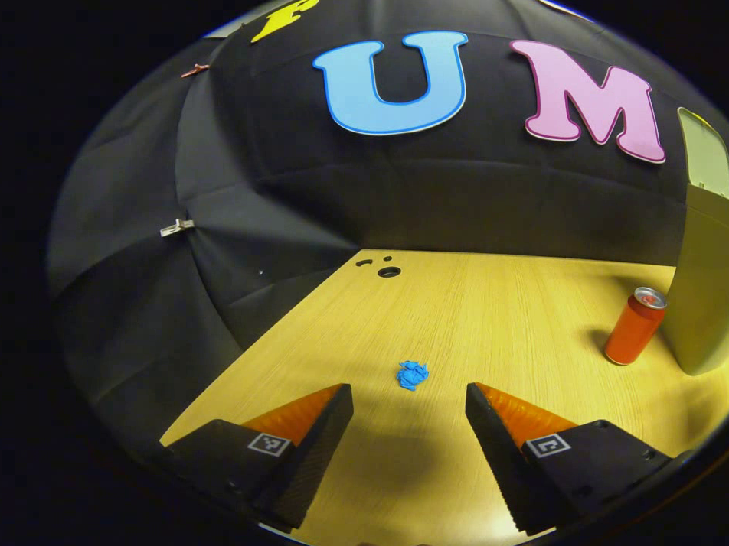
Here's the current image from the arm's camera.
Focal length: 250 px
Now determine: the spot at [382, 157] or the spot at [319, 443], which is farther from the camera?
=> The spot at [382, 157]
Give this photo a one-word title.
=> Workspace
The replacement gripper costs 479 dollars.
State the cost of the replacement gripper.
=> The replacement gripper costs 479 dollars.
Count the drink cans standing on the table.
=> There is one drink can on the table.
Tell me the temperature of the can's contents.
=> Can't tell from a photo.
